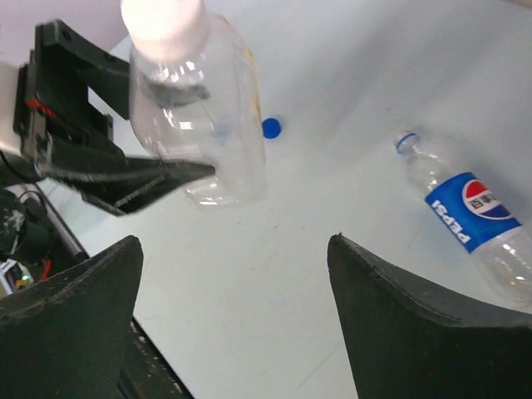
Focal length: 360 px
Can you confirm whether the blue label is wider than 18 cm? No.
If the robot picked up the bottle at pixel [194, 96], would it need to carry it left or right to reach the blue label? Right.
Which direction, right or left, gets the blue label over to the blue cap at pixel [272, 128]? Left.
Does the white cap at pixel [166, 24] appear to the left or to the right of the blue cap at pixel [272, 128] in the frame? Left.
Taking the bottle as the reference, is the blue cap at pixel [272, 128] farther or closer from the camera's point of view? Farther.
